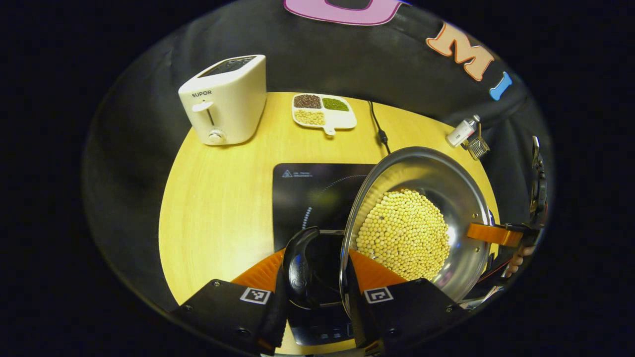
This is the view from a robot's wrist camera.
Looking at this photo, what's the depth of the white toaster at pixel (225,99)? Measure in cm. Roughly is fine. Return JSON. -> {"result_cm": 16}
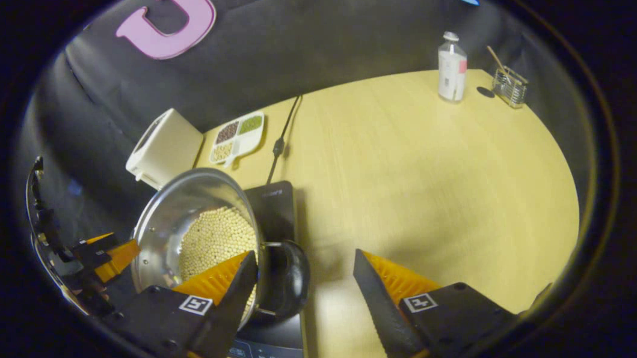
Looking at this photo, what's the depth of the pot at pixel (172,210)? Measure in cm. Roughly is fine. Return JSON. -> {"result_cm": 24}
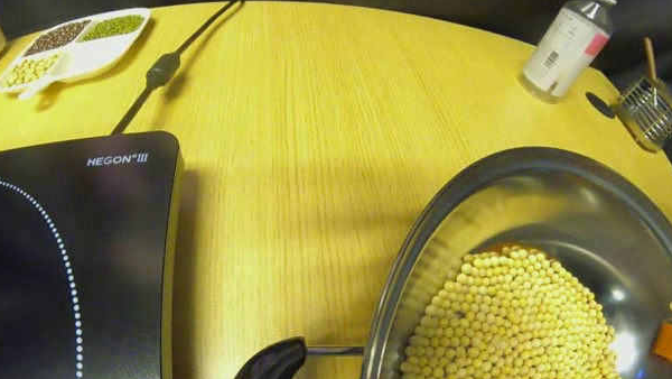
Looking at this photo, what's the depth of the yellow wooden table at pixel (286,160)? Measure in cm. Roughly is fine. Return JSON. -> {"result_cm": 23}
